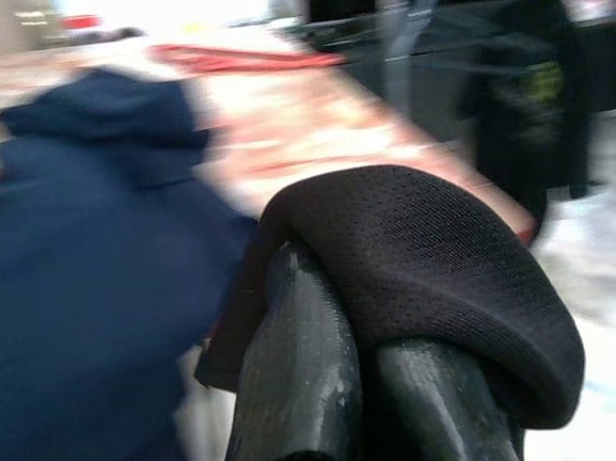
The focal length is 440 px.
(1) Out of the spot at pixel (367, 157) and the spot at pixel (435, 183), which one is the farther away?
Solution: The spot at pixel (367, 157).
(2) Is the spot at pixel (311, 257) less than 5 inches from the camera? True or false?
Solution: True.
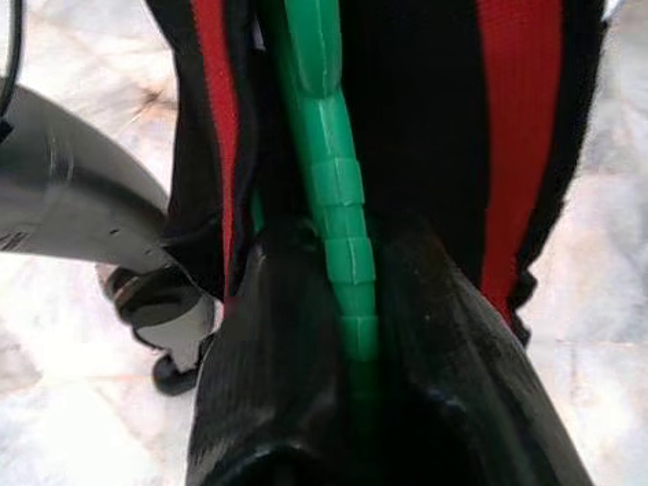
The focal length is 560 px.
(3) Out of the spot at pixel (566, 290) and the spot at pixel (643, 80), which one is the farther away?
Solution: The spot at pixel (643, 80).
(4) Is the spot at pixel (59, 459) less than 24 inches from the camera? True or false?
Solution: False.
